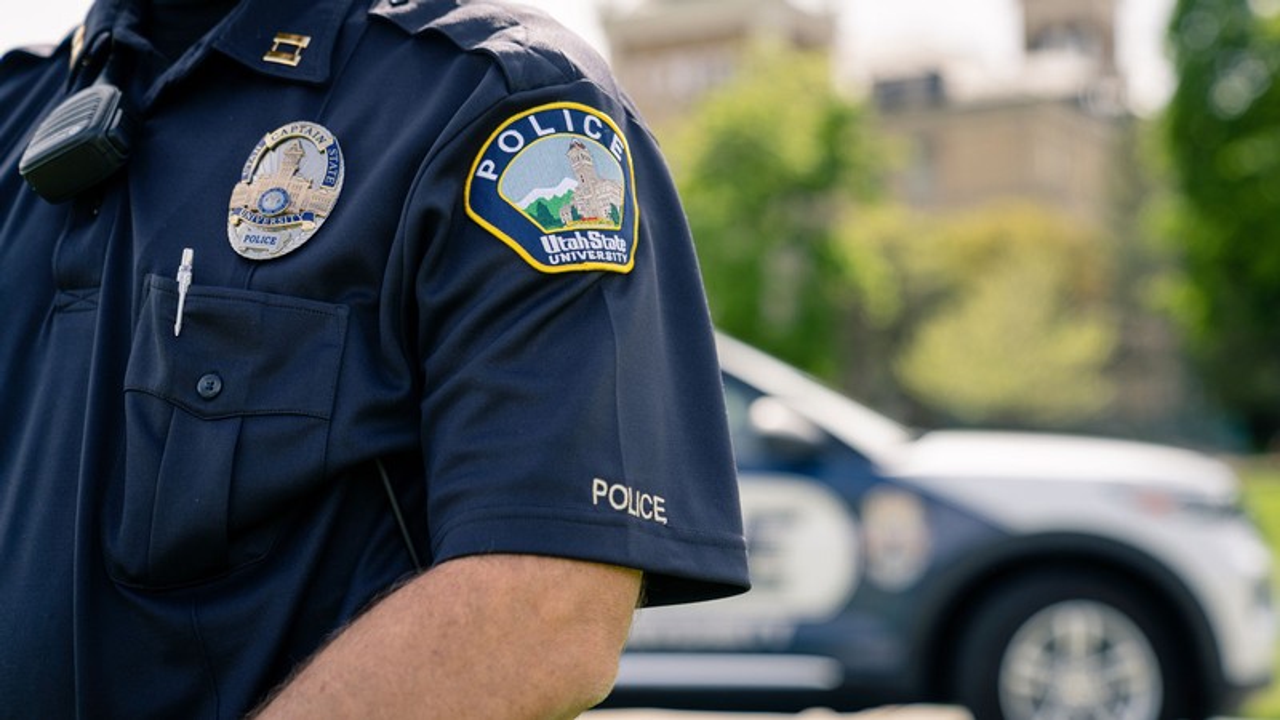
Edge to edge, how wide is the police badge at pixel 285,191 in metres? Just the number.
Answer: 0.05
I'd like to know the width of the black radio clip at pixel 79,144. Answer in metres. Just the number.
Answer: 0.05
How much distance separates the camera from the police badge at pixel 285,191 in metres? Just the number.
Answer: 1.23
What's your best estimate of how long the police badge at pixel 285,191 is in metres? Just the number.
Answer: 0.08
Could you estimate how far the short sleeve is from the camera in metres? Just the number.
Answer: 1.17
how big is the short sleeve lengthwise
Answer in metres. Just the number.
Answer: 0.26
